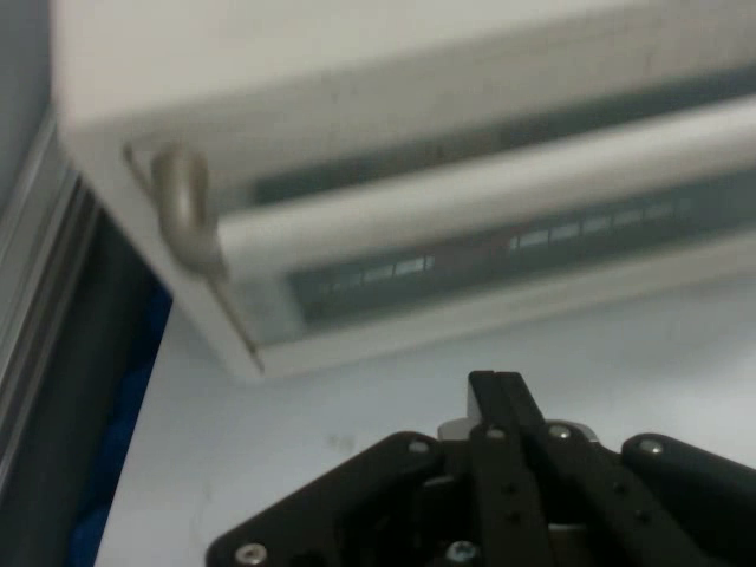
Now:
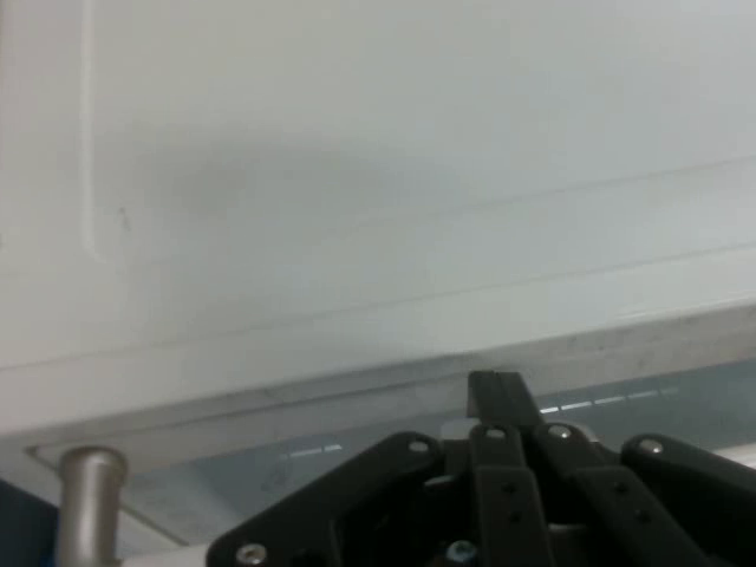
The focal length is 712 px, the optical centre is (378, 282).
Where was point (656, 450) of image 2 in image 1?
on the gripper
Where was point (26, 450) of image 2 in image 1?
[124, 152]
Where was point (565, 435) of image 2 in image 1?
on the gripper
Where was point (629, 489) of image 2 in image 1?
on the gripper
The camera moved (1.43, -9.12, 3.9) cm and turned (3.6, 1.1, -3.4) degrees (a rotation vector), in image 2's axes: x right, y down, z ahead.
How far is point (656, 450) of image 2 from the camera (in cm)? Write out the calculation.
In image 1: it moves with the camera, so can't triangulate
Depth by eye ≈ 13.4 cm
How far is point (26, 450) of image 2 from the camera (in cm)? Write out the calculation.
In image 1: (124, 152)
Lens distortion: small
Corrected for the turn = (124, 152) rotated by (-3.6, -1.1, 3.4) degrees = (118, 182)
Disparity in y = 182 − 450 = -268 px
Pixels from centre = 182 − 282 = -100 px
Depth = (focal length × move down − pixels from centre × move ahead) / disparity = (712 × (-9.12) − (-100) × 3.9) / (-268) = (-6493.44 − (-390)) / (-268) = -6103.44 / (-268) = 22.8 cm
